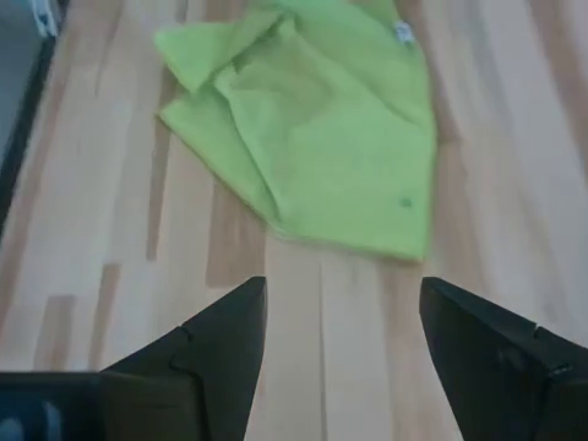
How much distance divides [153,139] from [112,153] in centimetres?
4.0

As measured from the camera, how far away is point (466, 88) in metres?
0.358

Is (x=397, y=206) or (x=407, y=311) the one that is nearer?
(x=407, y=311)

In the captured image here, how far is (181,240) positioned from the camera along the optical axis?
329 millimetres

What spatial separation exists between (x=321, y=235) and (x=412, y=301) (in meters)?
0.085

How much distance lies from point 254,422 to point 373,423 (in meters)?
0.080

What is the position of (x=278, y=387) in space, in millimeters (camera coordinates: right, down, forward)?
(-11, 117, 276)

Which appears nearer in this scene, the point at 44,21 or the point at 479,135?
the point at 479,135

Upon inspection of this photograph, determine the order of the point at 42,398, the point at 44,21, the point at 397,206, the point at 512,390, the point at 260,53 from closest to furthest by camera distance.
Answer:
1. the point at 42,398
2. the point at 512,390
3. the point at 397,206
4. the point at 260,53
5. the point at 44,21

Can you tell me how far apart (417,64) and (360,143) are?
10.3cm

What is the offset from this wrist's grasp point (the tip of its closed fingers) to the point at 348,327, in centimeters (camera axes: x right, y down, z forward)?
(2.5, 5.9, 17.8)

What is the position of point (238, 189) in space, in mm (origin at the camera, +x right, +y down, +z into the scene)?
(-47, -27, 342)

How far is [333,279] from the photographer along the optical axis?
30.2cm

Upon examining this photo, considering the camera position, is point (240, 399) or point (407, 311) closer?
point (240, 399)

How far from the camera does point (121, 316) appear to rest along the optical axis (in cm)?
30.9

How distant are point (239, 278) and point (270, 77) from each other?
7.61 inches

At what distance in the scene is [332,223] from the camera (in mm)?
320

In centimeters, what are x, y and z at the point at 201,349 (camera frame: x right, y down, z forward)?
(-1.5, 2.1, 6.6)

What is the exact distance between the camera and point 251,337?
3.41 inches

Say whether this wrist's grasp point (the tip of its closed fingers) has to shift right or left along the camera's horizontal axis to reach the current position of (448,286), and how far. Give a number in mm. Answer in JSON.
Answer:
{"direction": "right", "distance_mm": 24}

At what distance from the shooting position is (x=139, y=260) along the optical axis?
327mm

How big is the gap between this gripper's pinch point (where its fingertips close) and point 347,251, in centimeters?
20.3

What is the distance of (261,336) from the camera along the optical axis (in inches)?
3.81

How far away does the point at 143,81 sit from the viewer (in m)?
0.404

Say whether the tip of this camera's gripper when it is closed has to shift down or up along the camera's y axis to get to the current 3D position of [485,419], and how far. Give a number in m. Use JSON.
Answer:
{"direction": "down", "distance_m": 0.018}

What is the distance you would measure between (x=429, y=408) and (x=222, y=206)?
218 millimetres

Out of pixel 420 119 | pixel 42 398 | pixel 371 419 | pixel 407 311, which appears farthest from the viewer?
pixel 420 119
